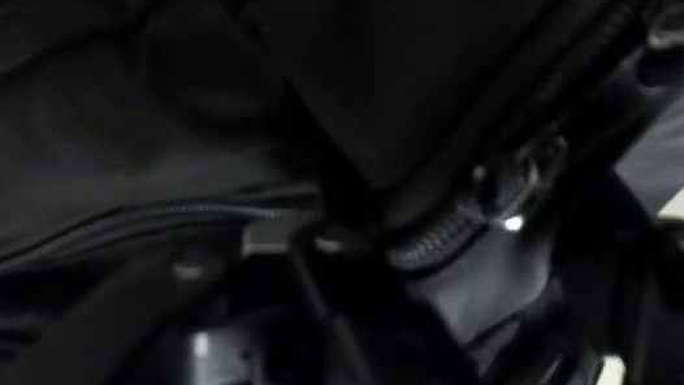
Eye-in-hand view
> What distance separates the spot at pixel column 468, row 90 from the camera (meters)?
Roughly 0.15m
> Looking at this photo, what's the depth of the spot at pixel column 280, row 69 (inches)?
Roughly 6in
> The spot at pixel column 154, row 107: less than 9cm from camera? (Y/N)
N
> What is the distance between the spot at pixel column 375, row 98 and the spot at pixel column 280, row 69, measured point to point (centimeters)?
Roughly 2cm
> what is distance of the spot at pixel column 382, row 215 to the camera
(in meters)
Roughly 0.15m
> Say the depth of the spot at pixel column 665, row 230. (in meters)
Roughly 0.13m
